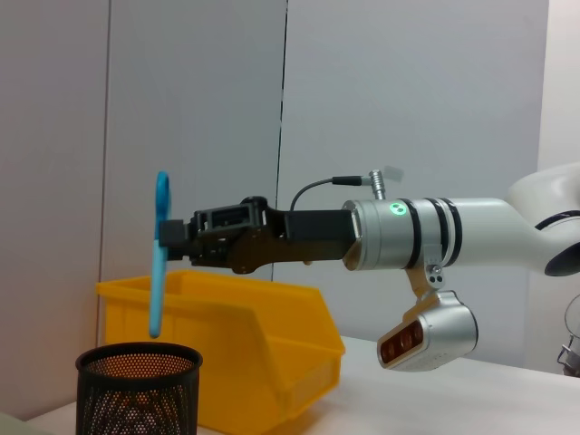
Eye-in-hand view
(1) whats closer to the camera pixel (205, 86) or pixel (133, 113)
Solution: pixel (133, 113)
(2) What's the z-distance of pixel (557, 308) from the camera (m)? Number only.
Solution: 2.084
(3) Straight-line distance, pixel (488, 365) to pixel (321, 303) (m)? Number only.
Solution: 0.323
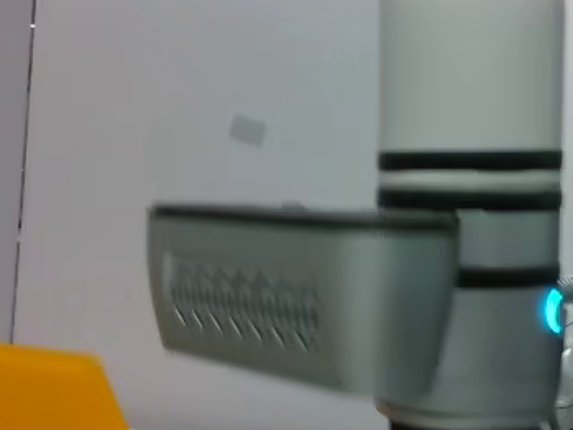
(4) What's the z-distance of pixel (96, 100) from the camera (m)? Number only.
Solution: 0.889
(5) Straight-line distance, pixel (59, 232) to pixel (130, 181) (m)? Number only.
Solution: 0.079
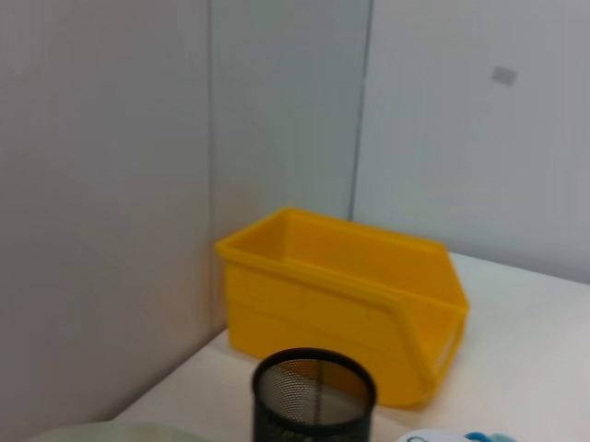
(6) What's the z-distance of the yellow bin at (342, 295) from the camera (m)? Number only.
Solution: 0.483
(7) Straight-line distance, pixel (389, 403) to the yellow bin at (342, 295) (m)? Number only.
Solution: 0.111
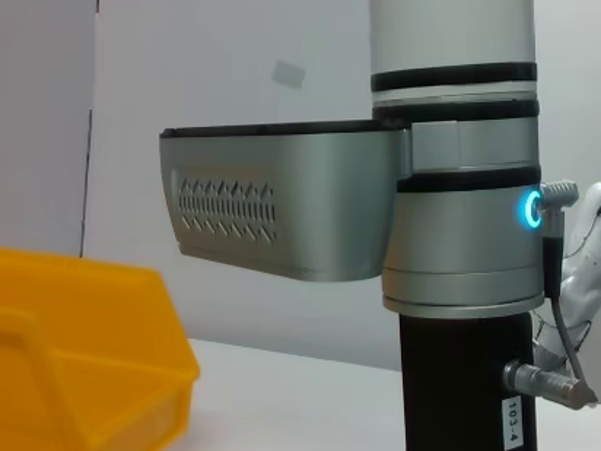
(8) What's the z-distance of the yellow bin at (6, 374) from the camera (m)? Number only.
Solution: 0.447
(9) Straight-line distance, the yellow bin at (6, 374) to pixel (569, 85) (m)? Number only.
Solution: 2.154
